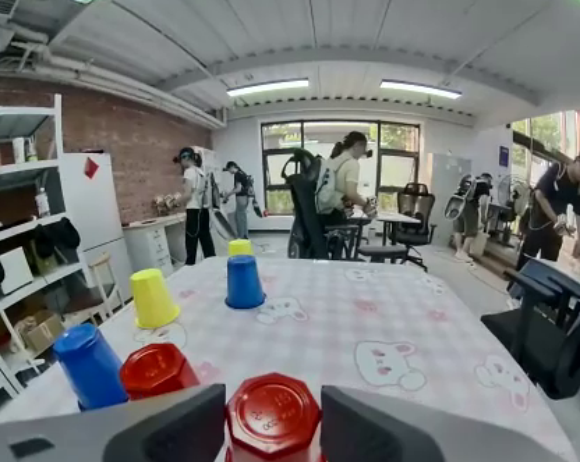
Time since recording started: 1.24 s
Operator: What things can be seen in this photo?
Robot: Coloured plastic cups on a table with a patterned cloth, with people, office chairs, shelves and windows behind.
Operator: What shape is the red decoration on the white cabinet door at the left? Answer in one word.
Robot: Diamond
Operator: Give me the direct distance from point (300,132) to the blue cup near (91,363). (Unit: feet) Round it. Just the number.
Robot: 17
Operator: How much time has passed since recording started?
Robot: 1.24 s
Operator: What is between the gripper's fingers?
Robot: A red cup
